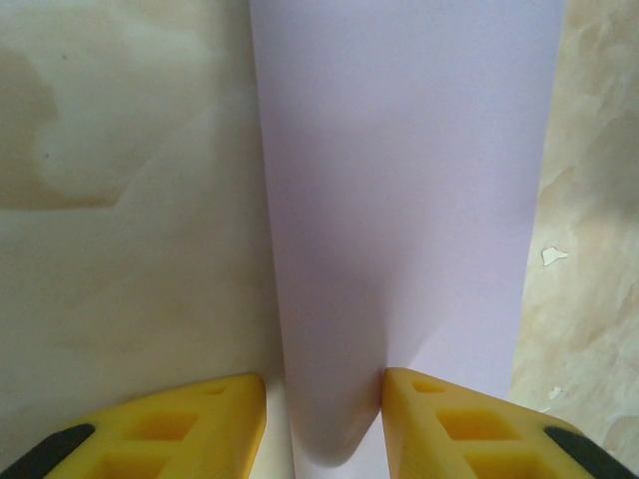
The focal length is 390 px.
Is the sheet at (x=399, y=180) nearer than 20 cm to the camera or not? yep
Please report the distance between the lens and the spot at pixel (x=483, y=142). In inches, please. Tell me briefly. Seen from the camera, the spot at pixel (x=483, y=142) lies at a depth of 3.9 in.
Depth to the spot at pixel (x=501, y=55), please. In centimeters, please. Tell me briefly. The spot at pixel (x=501, y=55) has a depth from the camera of 9.5 cm.
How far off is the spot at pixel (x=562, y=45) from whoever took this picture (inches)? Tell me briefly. Seen from the camera, the spot at pixel (x=562, y=45) lies at a depth of 4.2 in.
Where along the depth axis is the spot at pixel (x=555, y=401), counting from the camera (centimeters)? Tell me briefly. From the viewpoint of this photo, the spot at pixel (x=555, y=401) is 17.2 cm away.
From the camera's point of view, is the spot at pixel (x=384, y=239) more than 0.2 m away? nope
